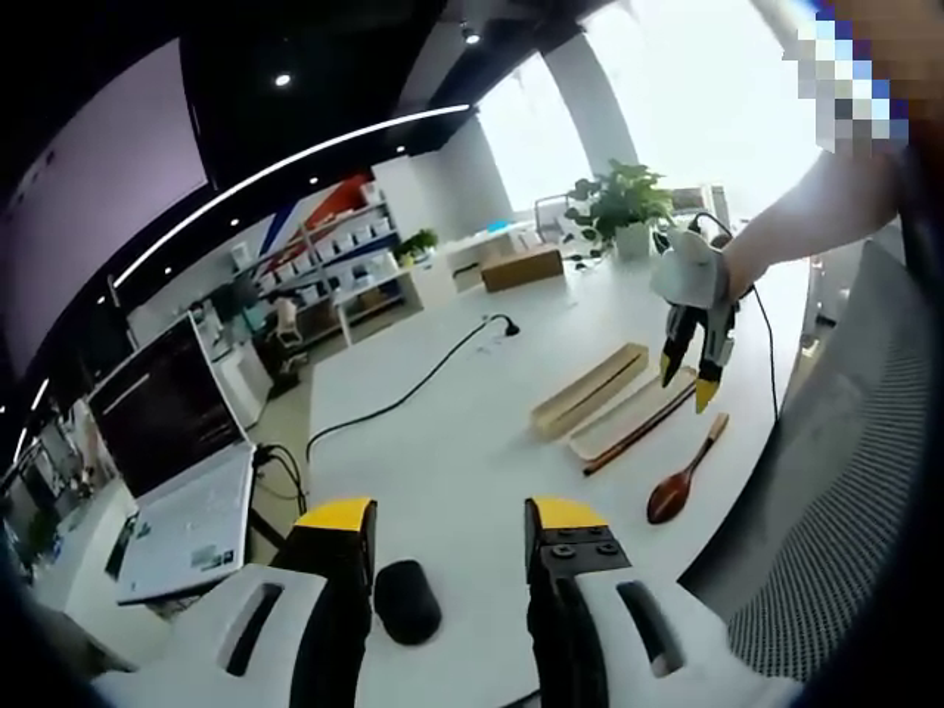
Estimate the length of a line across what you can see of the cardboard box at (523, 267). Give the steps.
Physical span ≈ 29.1 cm
Edges: (483, 278), (559, 258)
Apparent span = sqrt((559 - 483)^2 + (278 - 258)^2) = 79 px
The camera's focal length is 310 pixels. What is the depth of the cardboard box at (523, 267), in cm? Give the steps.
Distance = focal length * physical span / apparent span = 310 * 29.1 / 79 = 114.2 cm
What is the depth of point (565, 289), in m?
0.916
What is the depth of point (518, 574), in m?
0.252
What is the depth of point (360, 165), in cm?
445.4
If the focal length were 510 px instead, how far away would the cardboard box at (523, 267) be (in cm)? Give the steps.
Distance = focal length * physical span / apparent span = 510 * 29.1 / 79 = 187.9 cm
